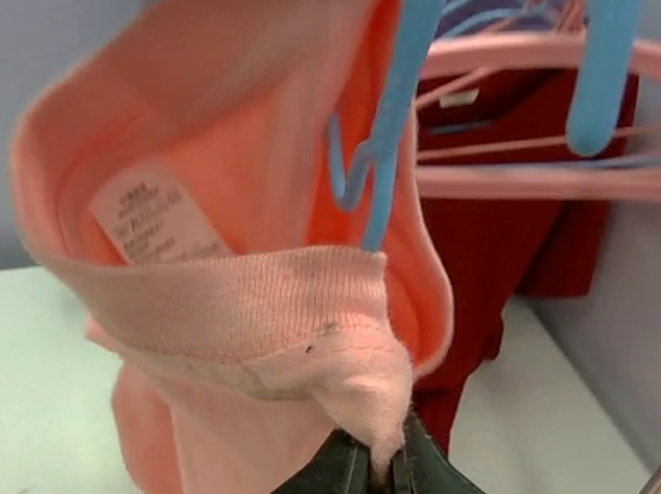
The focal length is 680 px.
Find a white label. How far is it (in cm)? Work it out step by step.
Position in the image: (148, 213)
Endpoints: (119, 251), (192, 200)
Size in the image = sqrt((192 - 119)^2 + (251 - 200)^2) = 89 px
Actual size ≈ 2.0 cm
Depth = focal length * actual size / size in the image = 680 * 2.0 / 89 = 15.3 cm
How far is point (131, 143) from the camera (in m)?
0.144
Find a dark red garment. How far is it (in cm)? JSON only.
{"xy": [502, 247], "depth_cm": 66.5}
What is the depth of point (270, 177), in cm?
14.8
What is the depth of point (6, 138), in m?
0.645
